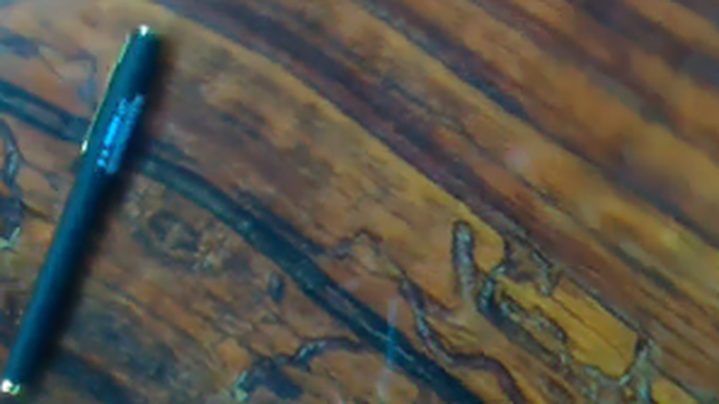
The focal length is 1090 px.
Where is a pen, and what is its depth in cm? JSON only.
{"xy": [119, 112], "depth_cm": 39.4}
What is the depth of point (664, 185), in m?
0.391
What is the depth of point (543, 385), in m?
0.395
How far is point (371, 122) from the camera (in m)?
0.395
